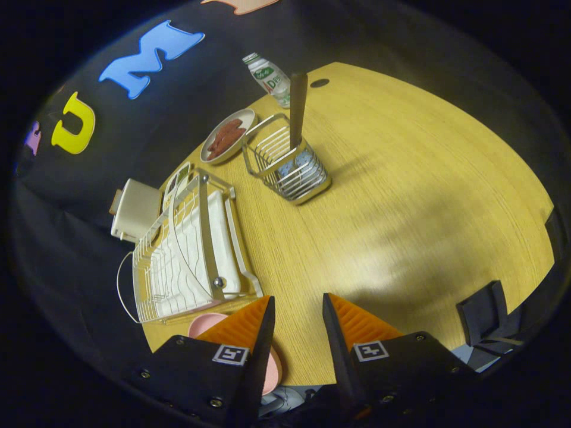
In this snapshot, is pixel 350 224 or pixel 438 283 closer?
pixel 438 283

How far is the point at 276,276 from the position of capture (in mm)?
253

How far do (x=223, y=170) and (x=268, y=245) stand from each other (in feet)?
0.86

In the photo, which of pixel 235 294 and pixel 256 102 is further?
pixel 256 102

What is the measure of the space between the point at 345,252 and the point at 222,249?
0.21m

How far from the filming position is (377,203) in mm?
210

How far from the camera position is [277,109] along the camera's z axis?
43.1 cm

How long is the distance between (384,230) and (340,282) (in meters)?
0.08

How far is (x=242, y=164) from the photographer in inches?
15.90

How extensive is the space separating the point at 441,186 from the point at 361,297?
0.17 meters

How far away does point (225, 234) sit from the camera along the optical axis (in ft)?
1.05

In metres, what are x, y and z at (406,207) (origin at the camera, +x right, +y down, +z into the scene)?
(0.134, -0.009, 0.187)

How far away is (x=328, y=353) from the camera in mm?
170

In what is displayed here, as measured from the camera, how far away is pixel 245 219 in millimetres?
326

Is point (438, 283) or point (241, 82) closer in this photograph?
point (438, 283)

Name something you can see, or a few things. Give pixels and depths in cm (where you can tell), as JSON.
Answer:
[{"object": "white box", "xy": [135, 207], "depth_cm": 49.5}, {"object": "spoon", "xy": [298, 110]}, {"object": "wire basket", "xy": [286, 164]}, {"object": "bottle", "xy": [269, 77], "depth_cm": 30.6}]

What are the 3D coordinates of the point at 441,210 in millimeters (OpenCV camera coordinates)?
(167, -6, 161)

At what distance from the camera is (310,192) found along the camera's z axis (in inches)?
9.67
